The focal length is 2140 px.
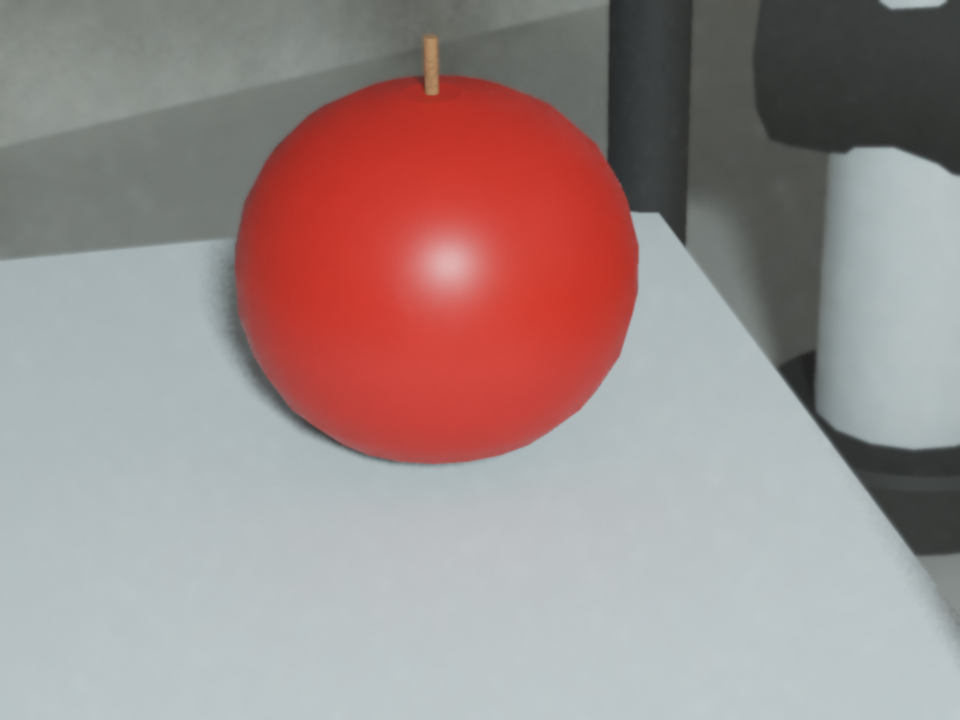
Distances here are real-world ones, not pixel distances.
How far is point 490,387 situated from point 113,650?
7.6cm

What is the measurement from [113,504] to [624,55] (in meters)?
0.17

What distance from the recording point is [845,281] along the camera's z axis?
0.81 meters

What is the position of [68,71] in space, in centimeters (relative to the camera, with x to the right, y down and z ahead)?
(-23.9, -16.8, 124.3)

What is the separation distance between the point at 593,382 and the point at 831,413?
1.575 ft

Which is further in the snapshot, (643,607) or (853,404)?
(853,404)

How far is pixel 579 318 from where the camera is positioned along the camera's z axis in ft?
1.20

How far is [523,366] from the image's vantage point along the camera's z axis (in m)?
0.36

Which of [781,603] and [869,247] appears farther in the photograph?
[869,247]

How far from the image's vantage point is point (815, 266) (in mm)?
1066

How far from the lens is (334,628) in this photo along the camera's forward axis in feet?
1.14

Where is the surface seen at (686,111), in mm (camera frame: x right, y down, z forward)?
(48, -57, 493)

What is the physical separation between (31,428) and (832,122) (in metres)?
0.44

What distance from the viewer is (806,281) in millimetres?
1050

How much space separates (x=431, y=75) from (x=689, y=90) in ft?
0.44

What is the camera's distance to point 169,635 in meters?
0.35

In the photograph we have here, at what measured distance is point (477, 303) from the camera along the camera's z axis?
0.35 metres

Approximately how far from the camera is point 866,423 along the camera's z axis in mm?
830

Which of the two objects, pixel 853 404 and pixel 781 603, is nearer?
pixel 781 603

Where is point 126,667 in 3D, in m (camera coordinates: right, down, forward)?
(-0.056, 0.049, 0.338)

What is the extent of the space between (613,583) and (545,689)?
0.03 m
